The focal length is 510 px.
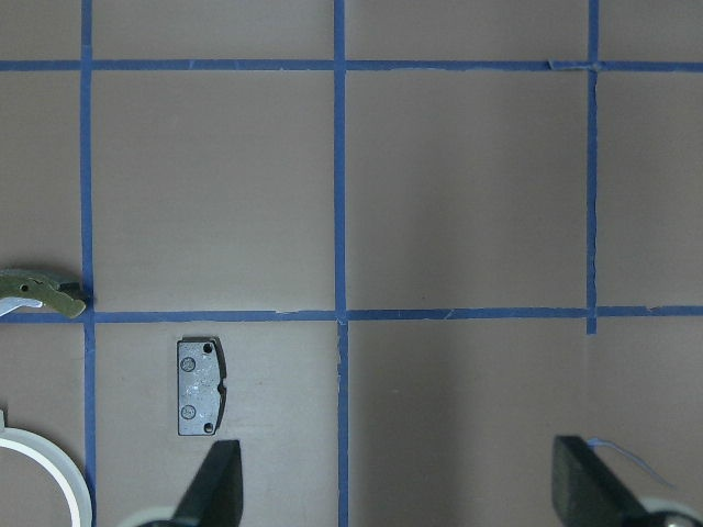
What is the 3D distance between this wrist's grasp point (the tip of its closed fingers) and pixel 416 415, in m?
0.344

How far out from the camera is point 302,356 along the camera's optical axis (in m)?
0.486

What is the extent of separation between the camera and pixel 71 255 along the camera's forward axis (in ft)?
1.571

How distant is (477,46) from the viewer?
486 mm

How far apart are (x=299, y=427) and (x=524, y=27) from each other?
0.440m

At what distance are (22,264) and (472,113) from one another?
0.450 metres

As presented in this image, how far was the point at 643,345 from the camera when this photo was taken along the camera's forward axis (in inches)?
19.49

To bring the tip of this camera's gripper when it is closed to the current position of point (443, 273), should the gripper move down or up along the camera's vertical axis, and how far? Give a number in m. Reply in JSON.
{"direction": "up", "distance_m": 0.048}

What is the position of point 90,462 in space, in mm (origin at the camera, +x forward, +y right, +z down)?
(482, -253, 191)

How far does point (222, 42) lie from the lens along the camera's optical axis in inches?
18.89

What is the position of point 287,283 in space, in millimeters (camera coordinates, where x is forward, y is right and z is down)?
(485, -66, 20)

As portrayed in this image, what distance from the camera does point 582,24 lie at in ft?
1.602

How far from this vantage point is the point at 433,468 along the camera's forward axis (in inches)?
19.31

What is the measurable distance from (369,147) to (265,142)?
0.326 feet

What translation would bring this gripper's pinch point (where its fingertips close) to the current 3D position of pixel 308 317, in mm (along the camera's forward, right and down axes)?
(325, -58, -6)

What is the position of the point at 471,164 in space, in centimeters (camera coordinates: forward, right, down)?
(48.8, 11.1, -9.5)

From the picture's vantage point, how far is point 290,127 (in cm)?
48.3

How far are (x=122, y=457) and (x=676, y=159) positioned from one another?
606 millimetres

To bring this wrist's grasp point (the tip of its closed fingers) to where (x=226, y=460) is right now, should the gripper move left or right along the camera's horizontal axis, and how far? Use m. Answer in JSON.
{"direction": "left", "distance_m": 0.046}

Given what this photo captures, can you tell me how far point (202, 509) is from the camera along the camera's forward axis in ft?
0.364

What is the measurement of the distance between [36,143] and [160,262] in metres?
0.162

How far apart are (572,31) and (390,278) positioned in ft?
0.971
